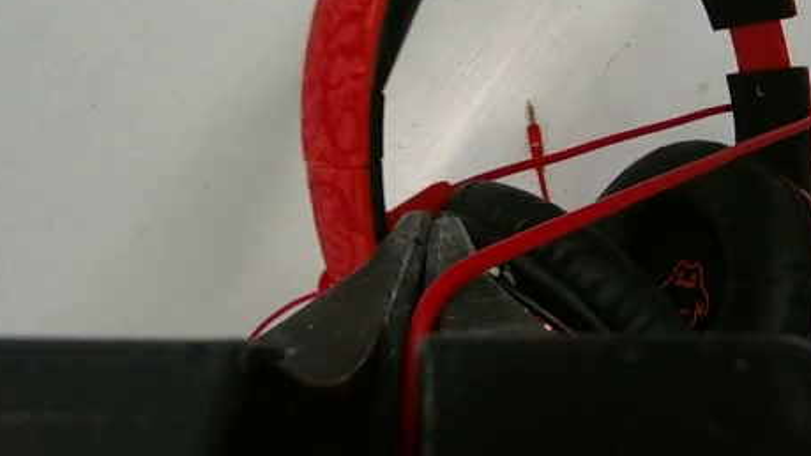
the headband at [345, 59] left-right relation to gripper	Left.
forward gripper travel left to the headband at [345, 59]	2.9 centimeters.
